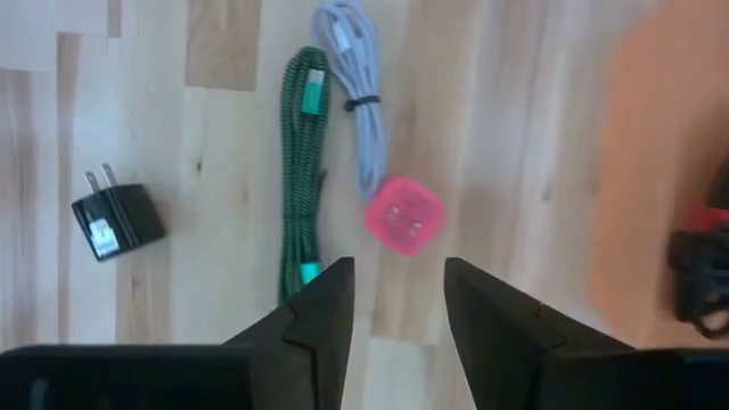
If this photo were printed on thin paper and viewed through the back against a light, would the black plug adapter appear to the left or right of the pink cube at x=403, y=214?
right
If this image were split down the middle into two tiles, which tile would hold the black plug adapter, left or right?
left
